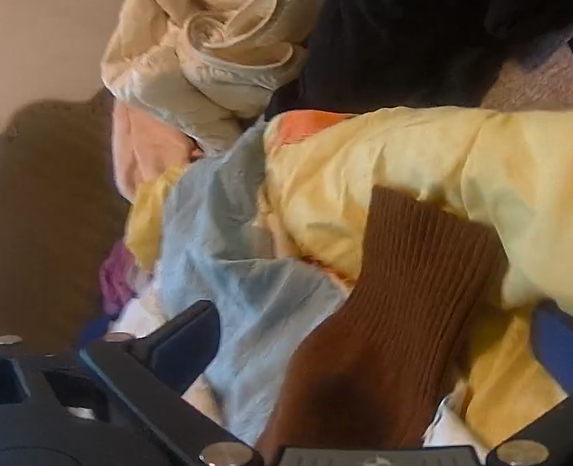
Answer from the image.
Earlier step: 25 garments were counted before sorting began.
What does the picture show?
A gripper is over a pile of clothes and fabrics in various colours, including yellow, light blue, cream and a ribbed brown knit.
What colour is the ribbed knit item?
The ribbed knit item is brown.
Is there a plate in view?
No, there isn't one.
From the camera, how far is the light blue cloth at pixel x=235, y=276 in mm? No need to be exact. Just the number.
243
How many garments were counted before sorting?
25 garments were counted before sorting began.
